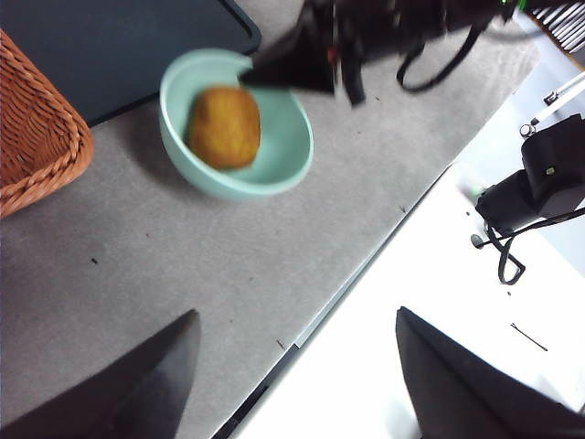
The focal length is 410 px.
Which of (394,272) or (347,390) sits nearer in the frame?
(347,390)

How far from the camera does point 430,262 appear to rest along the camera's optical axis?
457 mm

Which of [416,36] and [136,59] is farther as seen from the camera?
[136,59]

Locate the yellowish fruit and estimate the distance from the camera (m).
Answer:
[224,127], 0.343 m

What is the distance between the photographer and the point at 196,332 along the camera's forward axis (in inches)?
4.69

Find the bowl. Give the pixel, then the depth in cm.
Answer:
(282, 145), 39.4 cm

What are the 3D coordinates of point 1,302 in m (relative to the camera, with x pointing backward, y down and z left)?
(-0.273, 0.054, 0.196)

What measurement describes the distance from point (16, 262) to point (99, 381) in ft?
0.84

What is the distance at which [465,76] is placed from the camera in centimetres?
66.7

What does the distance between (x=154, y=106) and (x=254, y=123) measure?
101 millimetres

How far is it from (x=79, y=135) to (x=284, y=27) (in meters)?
0.33

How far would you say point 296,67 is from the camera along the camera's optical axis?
33.9cm

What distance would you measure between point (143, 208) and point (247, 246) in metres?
0.09

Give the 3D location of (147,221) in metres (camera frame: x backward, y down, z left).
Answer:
(-0.339, 0.001, 0.124)

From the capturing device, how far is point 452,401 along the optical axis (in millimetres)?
86

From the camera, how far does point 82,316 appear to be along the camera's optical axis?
29.0 centimetres

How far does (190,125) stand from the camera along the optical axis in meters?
0.35

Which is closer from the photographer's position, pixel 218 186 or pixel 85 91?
pixel 218 186

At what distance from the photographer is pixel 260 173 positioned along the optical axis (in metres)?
0.39
